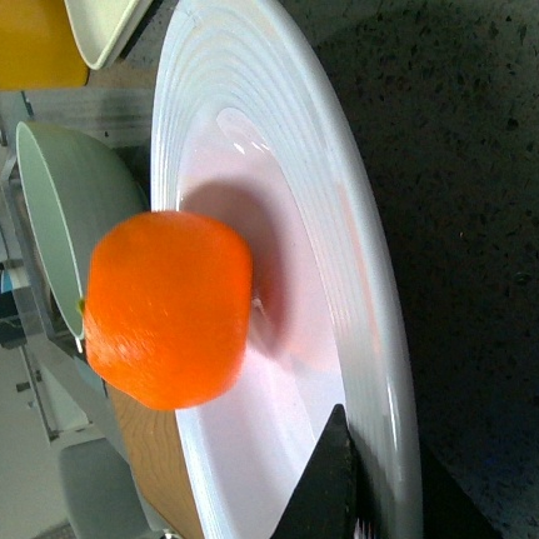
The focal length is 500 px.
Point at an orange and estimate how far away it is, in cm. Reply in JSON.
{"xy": [170, 272], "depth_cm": 15.0}
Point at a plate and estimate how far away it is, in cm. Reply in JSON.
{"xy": [254, 149], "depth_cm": 15.6}
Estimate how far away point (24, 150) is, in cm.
30.8
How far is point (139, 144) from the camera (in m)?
0.290
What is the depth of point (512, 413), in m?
0.127
